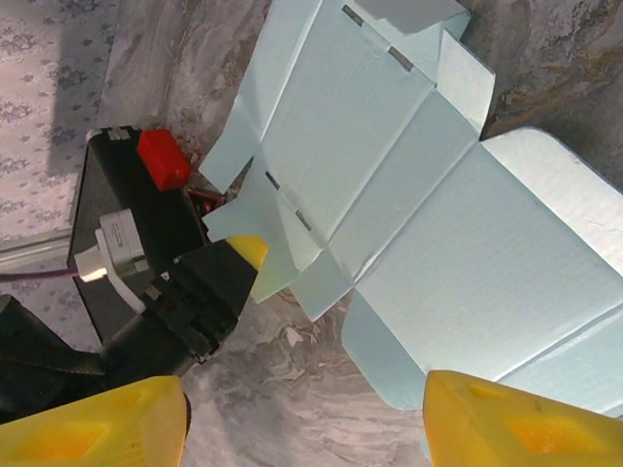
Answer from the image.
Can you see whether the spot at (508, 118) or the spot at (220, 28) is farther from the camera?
the spot at (220, 28)
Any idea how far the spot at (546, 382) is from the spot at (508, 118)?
14.2 cm
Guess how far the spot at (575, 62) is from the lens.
20.0 cm
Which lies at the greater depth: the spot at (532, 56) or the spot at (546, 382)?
the spot at (546, 382)
